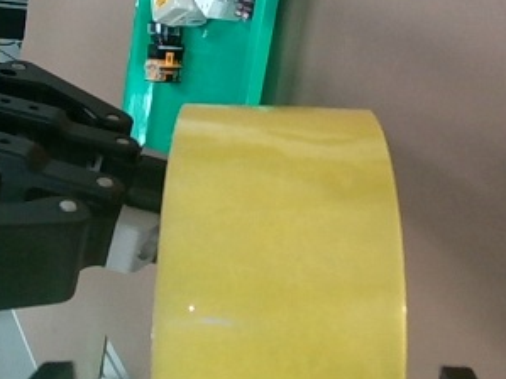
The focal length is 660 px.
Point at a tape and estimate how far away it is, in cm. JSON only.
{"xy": [280, 295], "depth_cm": 13.1}
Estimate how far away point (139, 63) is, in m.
0.758
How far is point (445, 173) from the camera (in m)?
0.430
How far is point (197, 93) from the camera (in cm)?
69.9
